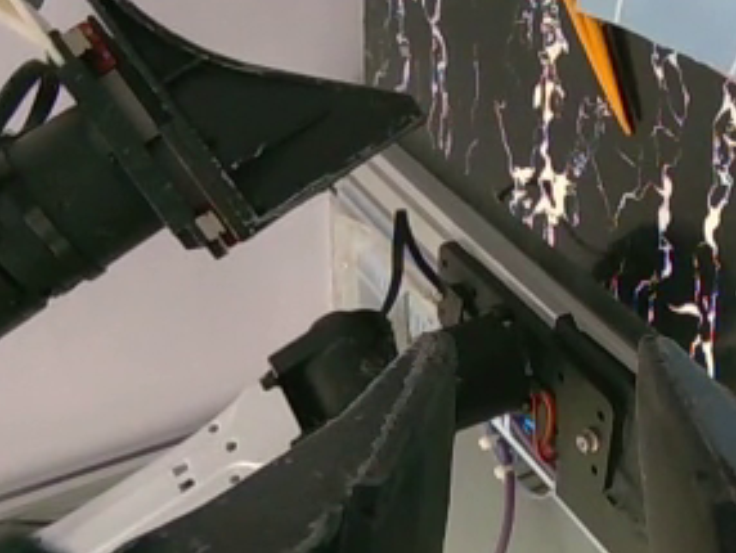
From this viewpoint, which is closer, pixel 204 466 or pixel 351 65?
pixel 204 466

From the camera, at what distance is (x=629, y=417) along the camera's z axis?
0.540 m

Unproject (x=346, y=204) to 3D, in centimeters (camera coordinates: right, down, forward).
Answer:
(-1.6, -6.1, 85.9)

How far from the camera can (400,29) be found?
0.691 metres

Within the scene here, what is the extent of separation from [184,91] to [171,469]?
262 mm

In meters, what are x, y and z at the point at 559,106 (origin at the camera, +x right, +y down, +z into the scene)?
(0.103, -0.092, 0.534)

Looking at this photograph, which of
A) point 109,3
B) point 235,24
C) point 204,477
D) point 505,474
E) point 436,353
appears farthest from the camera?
point 235,24

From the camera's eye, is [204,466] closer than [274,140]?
No

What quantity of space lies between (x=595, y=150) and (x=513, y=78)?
85 millimetres

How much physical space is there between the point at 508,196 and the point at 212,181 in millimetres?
280

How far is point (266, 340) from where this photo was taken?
0.953 metres

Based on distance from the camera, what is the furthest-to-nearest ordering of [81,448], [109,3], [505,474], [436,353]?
[81,448], [505,474], [109,3], [436,353]

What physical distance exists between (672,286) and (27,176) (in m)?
0.289

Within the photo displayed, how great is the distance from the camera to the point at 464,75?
625mm

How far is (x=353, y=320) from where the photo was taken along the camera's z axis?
0.576 metres

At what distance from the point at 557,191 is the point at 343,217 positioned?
342 millimetres

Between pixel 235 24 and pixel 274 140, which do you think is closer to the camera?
pixel 274 140

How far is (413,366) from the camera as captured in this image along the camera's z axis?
0.130 m

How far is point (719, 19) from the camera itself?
400 mm

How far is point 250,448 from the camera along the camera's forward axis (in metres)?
0.560

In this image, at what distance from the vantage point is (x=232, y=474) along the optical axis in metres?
0.556

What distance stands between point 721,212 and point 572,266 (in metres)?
0.138

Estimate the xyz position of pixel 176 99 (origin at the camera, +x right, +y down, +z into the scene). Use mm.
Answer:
(-67, -63, 372)
